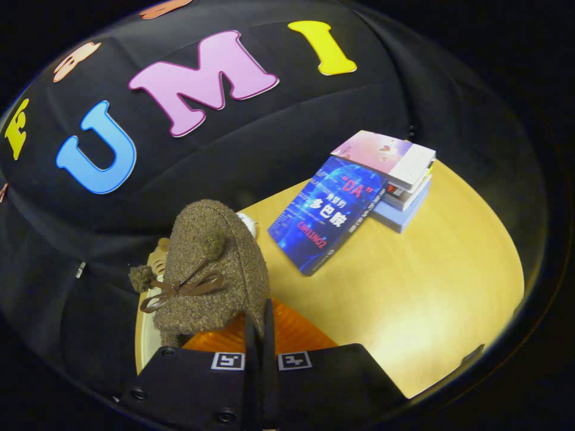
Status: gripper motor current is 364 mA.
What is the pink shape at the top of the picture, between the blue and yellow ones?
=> A letter M
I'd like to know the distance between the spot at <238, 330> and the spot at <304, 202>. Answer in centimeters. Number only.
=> 39.1
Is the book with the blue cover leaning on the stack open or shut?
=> The book is shut.
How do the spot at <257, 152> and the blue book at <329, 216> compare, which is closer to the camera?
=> blue book at <329, 216>
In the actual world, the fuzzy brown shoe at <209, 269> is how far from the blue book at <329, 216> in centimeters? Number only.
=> 32.0
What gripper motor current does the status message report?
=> The gripper motor current is 364 mA.
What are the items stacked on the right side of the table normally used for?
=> Reading
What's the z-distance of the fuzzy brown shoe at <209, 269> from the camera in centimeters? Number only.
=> 10.8
